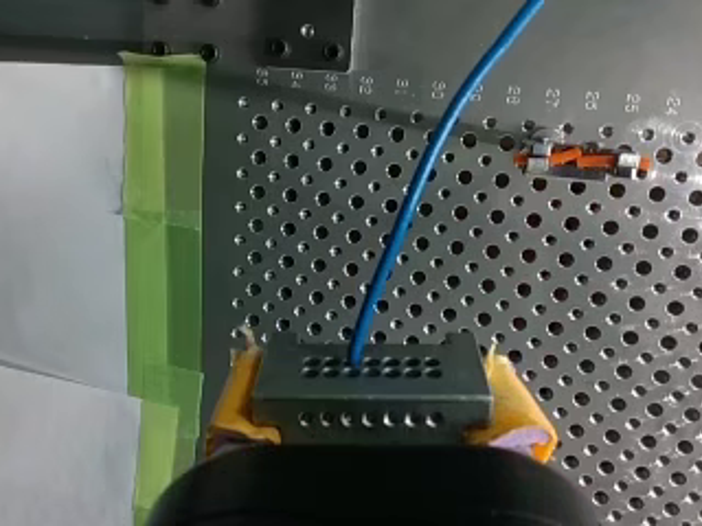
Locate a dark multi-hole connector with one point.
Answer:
(371,384)

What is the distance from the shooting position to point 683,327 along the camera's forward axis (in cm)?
35.9

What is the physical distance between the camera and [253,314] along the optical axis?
0.410 metres

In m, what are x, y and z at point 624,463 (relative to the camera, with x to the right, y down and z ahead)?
(0.159, 0.117, 0.381)

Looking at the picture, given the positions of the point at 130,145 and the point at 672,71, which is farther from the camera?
the point at 130,145

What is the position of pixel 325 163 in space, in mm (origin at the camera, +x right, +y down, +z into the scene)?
(-15, -58, 384)

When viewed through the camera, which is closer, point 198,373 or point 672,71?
point 672,71

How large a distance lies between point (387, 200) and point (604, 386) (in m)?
0.165

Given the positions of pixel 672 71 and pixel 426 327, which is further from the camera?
pixel 426 327

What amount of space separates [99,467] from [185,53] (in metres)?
0.284

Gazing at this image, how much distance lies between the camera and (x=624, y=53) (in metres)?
0.339

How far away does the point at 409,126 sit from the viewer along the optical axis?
14.48 inches

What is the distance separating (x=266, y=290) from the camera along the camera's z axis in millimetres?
404

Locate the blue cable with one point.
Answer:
(411, 198)

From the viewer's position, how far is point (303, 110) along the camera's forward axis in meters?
0.378

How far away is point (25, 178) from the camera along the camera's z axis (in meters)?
0.424

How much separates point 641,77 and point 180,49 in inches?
9.90

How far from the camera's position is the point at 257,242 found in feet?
1.311

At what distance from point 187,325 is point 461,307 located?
0.568 feet
